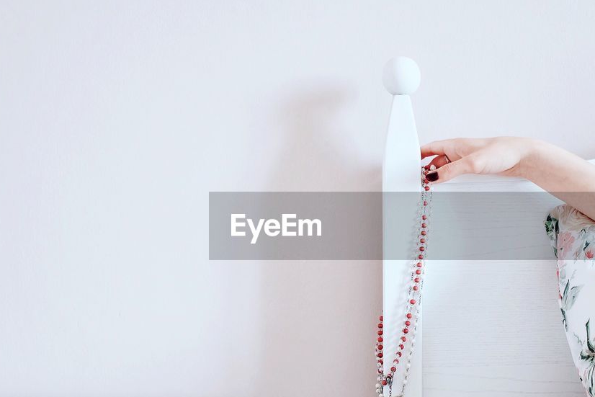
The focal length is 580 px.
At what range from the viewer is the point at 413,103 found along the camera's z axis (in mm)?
1158

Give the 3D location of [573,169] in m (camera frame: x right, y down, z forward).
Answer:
(0.47, -0.05, 0.96)

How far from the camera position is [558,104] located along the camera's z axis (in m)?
1.12

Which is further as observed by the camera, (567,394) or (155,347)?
(155,347)

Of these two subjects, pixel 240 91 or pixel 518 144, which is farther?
pixel 240 91

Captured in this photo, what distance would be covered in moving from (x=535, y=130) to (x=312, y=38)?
0.48 meters

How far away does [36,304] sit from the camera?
1.24 m

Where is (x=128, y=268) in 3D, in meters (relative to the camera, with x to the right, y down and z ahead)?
(-0.34, 0.14, 1.22)

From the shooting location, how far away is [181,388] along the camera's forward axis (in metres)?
1.20

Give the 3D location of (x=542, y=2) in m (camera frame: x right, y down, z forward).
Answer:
(0.48, -0.39, 1.13)

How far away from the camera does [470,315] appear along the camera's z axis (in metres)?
1.05

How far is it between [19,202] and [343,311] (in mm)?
702

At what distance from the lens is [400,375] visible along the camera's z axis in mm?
1037

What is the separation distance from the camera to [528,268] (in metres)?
1.04

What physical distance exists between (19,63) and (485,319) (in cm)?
107

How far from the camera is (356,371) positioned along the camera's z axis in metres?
1.16

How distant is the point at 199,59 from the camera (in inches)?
47.8

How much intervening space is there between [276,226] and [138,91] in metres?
0.39

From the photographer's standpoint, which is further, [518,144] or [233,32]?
[233,32]

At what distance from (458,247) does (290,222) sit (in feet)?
1.12

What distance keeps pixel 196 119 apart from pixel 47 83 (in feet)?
1.04
